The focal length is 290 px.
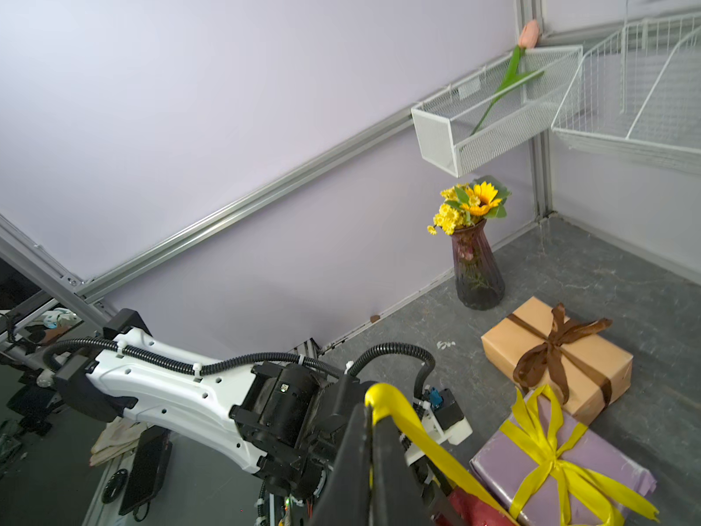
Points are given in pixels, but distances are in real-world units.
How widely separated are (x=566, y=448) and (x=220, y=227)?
24.91 inches

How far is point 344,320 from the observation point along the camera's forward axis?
780 millimetres

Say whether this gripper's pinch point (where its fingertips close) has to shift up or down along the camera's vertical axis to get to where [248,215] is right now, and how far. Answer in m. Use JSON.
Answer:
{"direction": "up", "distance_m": 0.138}

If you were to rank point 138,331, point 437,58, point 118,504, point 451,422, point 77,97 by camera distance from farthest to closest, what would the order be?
1. point 118,504
2. point 437,58
3. point 77,97
4. point 138,331
5. point 451,422

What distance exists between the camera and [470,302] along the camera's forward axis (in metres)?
0.639

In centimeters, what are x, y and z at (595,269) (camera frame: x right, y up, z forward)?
(50.9, -1.3, 58.2)

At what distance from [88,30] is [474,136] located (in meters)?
0.615

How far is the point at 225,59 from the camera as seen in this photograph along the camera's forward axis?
502 millimetres

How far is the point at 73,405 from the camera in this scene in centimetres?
34.3

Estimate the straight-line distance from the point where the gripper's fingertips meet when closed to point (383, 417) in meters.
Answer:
0.013

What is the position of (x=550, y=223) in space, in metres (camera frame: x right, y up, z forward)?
(0.512, 0.095, 0.723)

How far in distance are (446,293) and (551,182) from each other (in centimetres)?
39.2

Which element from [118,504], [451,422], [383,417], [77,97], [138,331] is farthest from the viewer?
[118,504]

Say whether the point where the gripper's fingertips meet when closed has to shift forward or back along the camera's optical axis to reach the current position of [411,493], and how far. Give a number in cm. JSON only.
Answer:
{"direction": "back", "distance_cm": 3.5}

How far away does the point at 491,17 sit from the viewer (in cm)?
57.0

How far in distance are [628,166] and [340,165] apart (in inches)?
22.32

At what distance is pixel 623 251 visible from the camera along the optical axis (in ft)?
1.905

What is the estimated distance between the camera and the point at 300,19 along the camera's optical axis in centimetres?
50.2

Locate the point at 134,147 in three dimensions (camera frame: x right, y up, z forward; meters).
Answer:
(-0.371, 0.187, 0.526)

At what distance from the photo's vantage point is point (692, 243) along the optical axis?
1.618 ft

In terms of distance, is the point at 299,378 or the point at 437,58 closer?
the point at 299,378

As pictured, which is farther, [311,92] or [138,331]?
[311,92]

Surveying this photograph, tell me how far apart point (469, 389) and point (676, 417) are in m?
0.274

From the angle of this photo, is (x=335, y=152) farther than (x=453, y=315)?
No

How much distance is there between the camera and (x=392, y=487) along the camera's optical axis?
0.206ft

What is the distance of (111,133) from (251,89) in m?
0.239

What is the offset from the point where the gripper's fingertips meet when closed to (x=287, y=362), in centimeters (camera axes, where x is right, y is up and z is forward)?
(-8.5, -7.0, 28.8)
